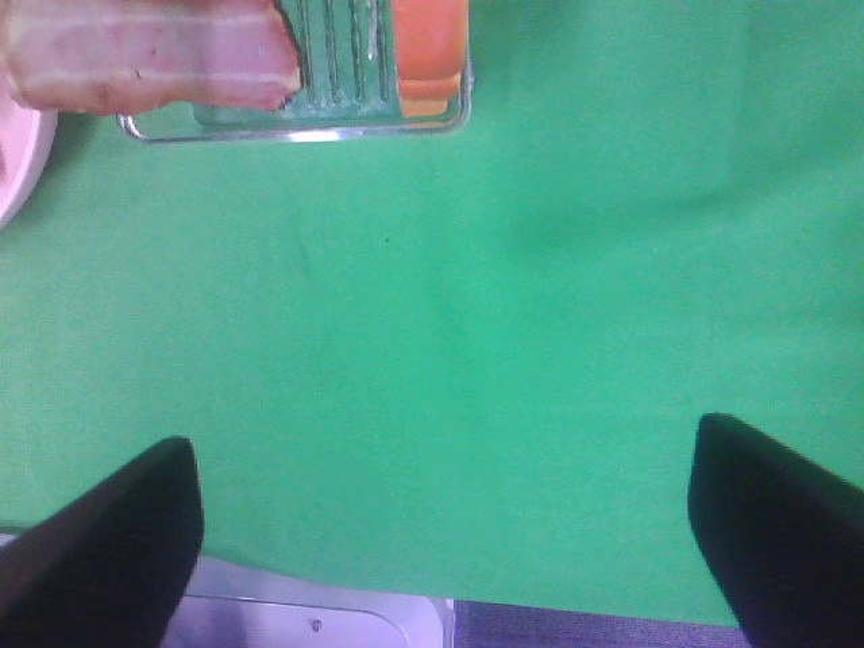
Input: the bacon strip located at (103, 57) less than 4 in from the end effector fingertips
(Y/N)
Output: N
